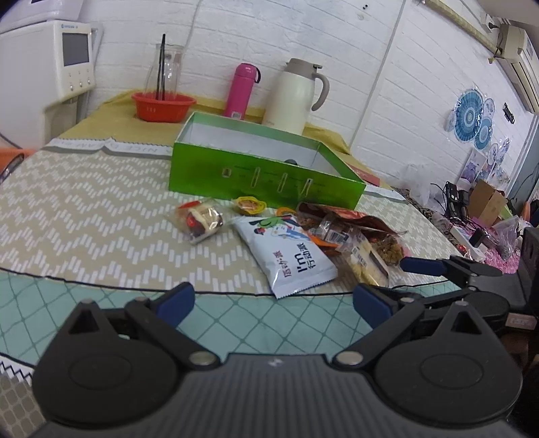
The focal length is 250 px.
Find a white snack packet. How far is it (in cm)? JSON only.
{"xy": [294, 265], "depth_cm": 23.8}
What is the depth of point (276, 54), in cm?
66.0
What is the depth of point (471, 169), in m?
1.196
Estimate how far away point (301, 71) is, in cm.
62.2
